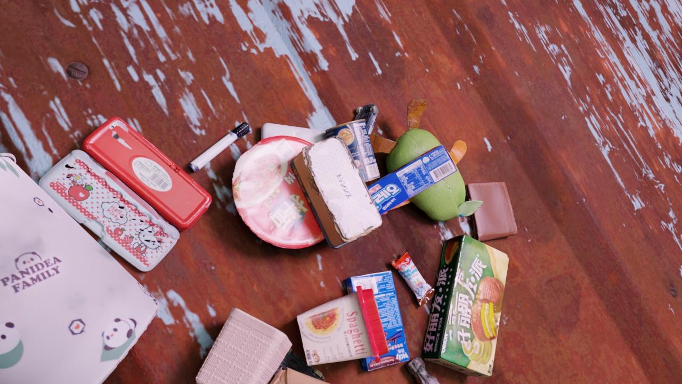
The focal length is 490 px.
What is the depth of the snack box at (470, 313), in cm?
91.8
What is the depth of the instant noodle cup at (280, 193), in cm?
82.1
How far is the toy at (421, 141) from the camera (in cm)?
94.5
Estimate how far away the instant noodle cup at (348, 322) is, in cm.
76.8
